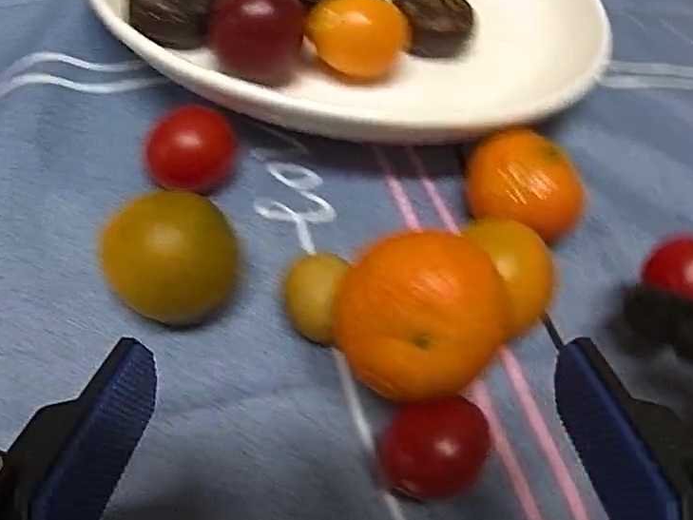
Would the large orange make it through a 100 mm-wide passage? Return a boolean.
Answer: True
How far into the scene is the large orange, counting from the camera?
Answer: About 130 mm from the camera.
